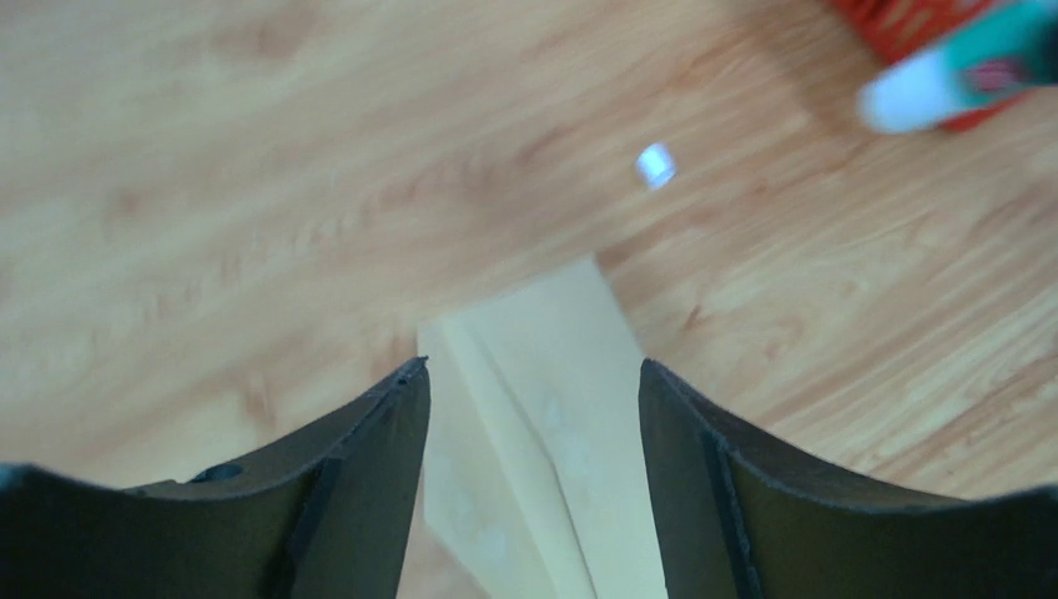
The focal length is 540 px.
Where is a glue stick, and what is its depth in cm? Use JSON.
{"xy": [950, 75], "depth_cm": 12.5}
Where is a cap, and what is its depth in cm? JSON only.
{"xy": [653, 164], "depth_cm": 37.2}
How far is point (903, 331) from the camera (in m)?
0.355
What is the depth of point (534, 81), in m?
0.407
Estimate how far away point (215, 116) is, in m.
0.395
